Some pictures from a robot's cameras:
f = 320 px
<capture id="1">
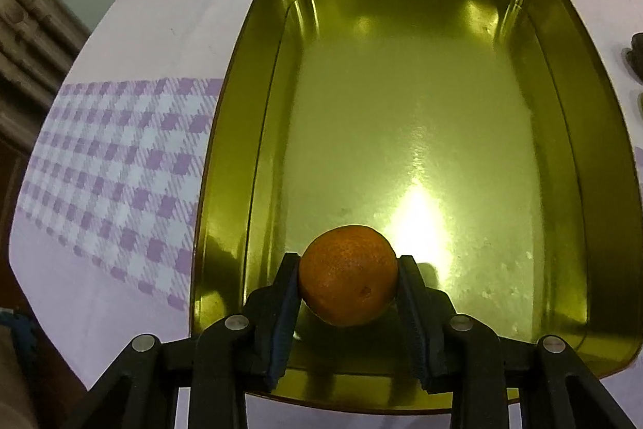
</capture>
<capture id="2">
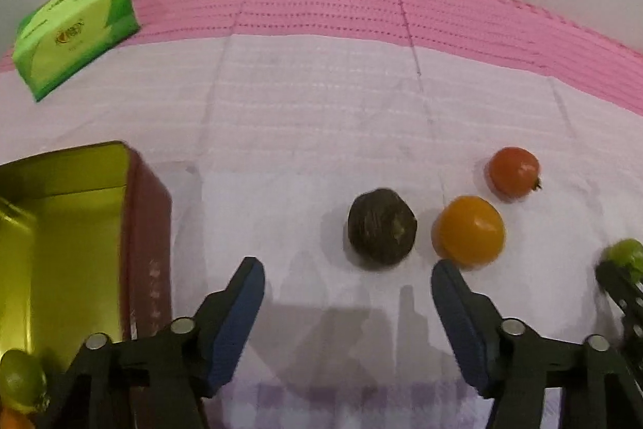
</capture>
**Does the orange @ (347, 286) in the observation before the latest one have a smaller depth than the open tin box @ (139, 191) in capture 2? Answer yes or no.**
yes

